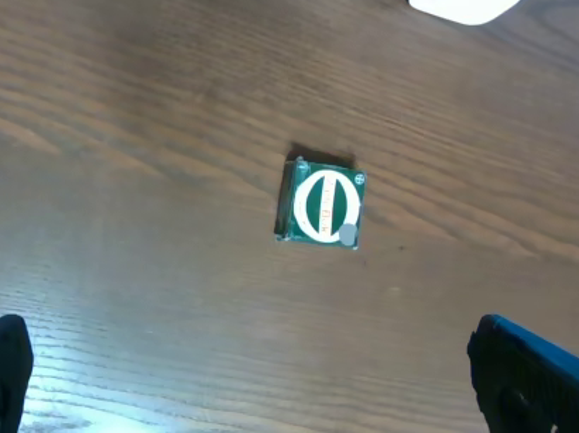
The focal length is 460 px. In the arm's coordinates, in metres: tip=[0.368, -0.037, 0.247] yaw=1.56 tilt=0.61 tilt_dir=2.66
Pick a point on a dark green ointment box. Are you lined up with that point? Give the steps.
Dark green ointment box: pixel (322, 188)
Where the gripper would land, going straight down: (137, 251)
Offset right in the picture: about 0.137 m
Offset up in the picture: about 0.050 m
Picture right, in the arm's axes = (cos(yaw), sin(yaw)) = (cos(1.56), sin(1.56)) = (0.011, 1.000)
Picture up, in the arm's axes = (-sin(yaw), cos(yaw)) = (-1.000, 0.011)
Move = offset right * picture right + offset up * picture up = 0.137 * (0.011, 1.000) + 0.050 * (-1.000, 0.011) = (-0.048, 0.138) m
New position = tip + move = (0.368, -0.037) + (-0.048, 0.138) = (0.320, 0.101) m
Distance to move = sqrt((-0.048)^2 + 0.138^2) = 0.146 m
Lined up (within 0.02 m)? 0.146 >= 0.02, so no
